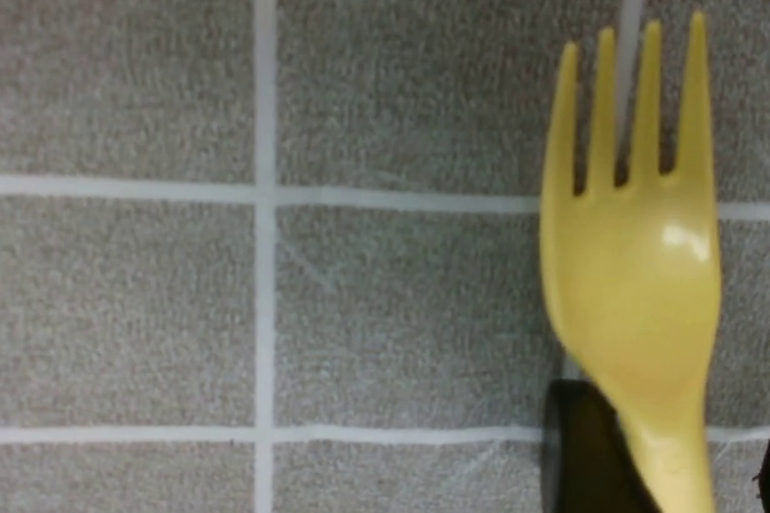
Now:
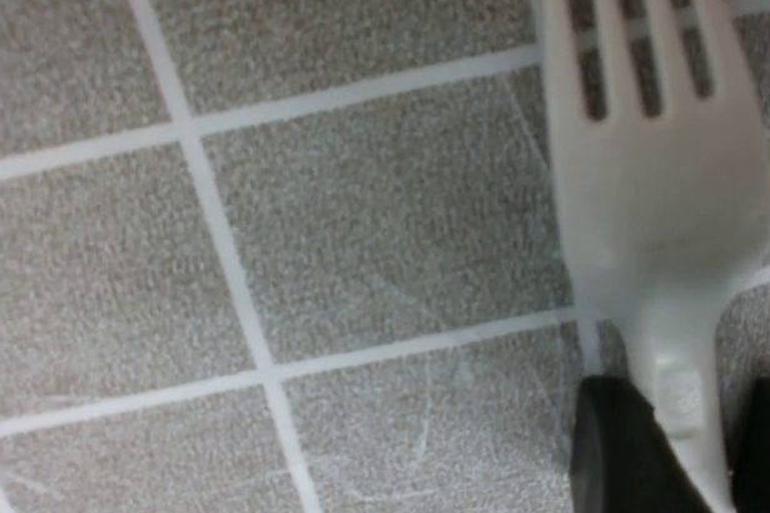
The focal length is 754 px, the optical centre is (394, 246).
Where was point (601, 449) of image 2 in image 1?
on the gripper
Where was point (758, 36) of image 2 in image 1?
out of view
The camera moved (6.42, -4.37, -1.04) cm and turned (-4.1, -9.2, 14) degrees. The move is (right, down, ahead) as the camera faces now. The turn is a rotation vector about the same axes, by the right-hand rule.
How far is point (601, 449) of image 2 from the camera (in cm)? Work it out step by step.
Match in image 1: it moves with the camera, so can't triangulate
Depth ≈ 8.9 cm
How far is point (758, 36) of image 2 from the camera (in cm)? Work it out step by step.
Match in image 1: out of view, so can't triangulate
Depth ≈ 9.7 cm
